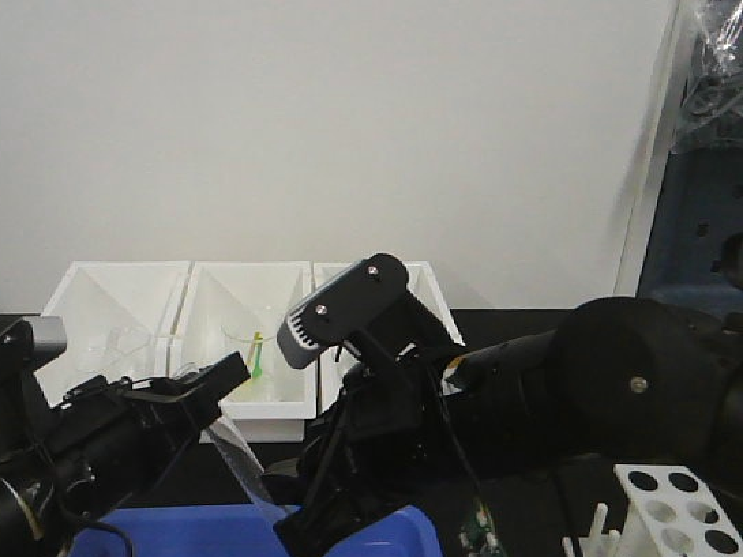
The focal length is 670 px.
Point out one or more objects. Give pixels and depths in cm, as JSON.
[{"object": "glass beakers in left bin", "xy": [131, 338], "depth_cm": 89.9}, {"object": "plastic bag of pegs", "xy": [706, 119], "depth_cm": 78.0}]
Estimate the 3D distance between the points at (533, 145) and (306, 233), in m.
0.329
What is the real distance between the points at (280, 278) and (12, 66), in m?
0.431
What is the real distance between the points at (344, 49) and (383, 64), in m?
0.053
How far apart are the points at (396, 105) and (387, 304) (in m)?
0.566
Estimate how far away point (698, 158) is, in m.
0.864
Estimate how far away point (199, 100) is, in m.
0.856
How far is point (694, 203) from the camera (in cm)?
89.3
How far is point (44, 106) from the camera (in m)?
0.864
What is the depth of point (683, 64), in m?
0.828
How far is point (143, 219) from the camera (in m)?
0.920
